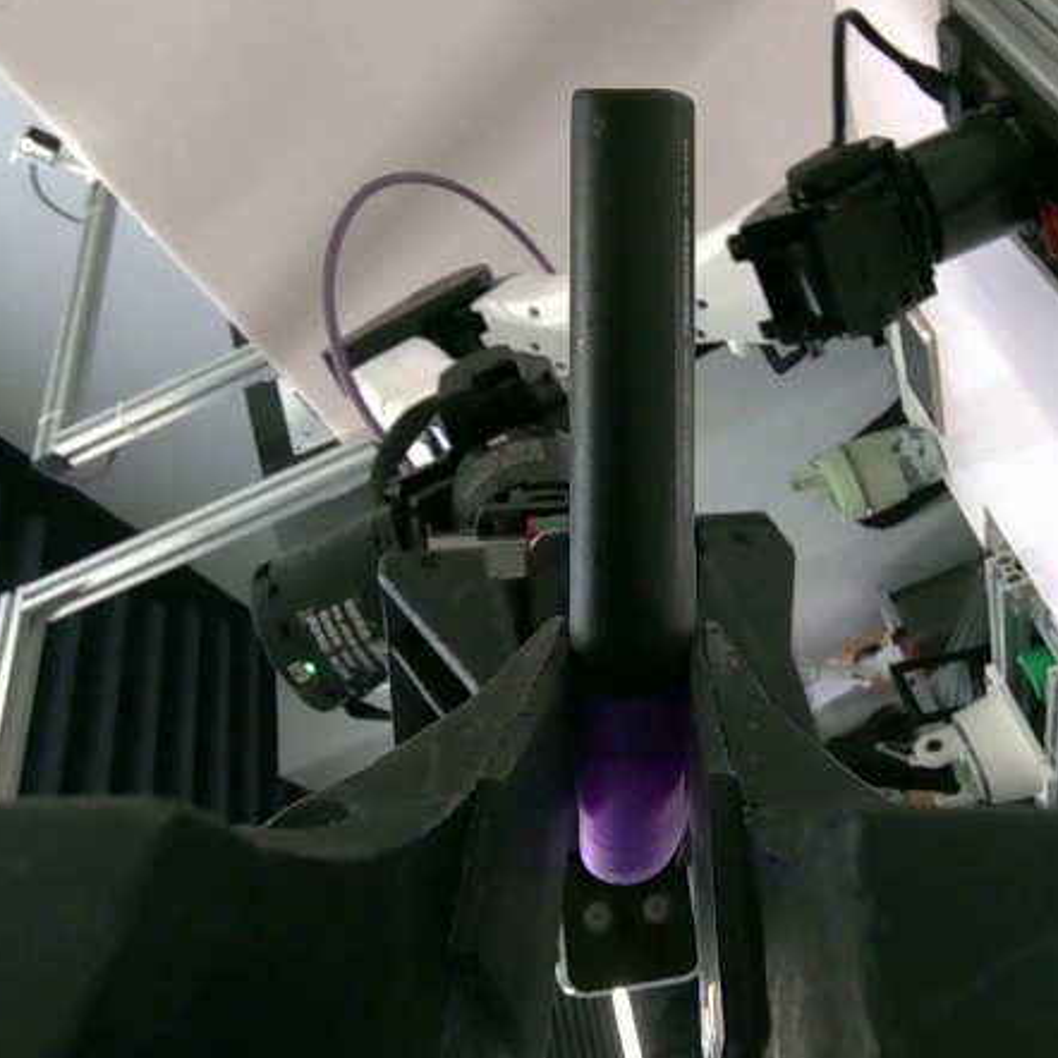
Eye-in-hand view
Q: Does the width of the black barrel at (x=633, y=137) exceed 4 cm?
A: No
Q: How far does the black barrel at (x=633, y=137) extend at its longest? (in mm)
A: 74
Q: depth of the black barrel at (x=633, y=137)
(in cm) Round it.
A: 11
